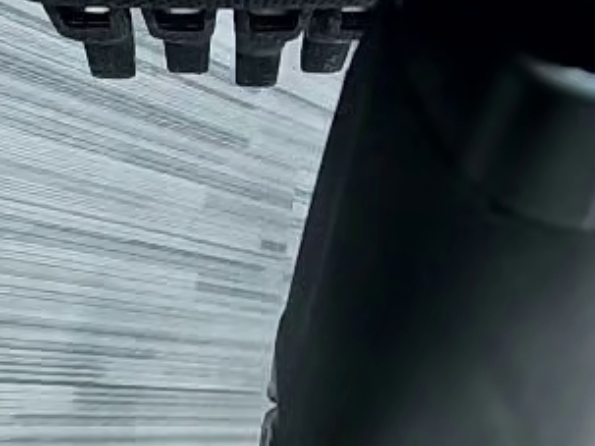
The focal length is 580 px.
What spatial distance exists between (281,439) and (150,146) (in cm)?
66.8

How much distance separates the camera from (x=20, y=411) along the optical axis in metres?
0.608

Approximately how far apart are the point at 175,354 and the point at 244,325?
0.115m

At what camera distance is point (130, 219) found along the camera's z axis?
69.2cm

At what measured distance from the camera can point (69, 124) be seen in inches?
24.96

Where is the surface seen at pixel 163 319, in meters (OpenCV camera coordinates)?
(-0.167, 0.118, 0.729)

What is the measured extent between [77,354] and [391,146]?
2.187 ft

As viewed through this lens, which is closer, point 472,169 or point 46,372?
point 472,169

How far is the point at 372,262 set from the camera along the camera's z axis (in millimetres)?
59

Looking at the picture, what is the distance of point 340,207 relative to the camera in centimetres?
6.2

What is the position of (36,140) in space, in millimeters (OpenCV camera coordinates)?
(-284, -90, 607)

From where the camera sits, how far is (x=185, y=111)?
746mm

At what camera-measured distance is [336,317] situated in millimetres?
64

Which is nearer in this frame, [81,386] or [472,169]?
[472,169]

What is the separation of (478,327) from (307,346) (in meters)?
0.020

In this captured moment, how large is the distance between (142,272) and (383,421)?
67.4 centimetres

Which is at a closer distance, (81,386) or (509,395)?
(509,395)

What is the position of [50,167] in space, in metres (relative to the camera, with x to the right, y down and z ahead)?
(-0.272, -0.061, 0.618)

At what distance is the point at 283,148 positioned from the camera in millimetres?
869

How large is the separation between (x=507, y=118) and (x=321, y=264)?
0.025 metres

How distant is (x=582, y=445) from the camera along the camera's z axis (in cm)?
6.3
